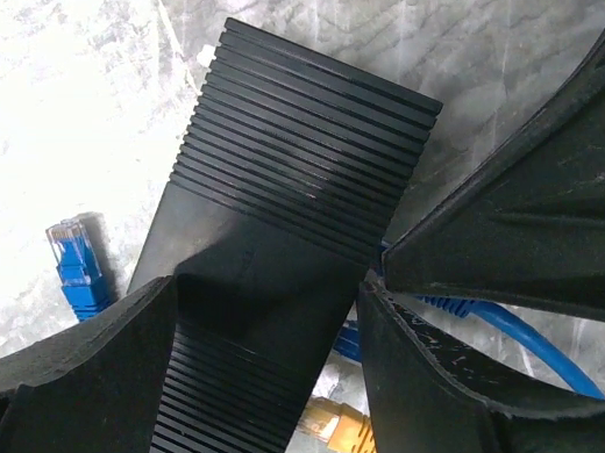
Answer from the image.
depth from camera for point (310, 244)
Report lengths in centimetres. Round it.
15 centimetres
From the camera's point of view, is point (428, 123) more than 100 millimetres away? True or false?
True
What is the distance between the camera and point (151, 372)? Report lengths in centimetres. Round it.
12 centimetres
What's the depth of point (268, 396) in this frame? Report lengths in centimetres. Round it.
16 centimetres
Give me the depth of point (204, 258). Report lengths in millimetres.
150 millimetres
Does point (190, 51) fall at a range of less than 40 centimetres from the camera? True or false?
True
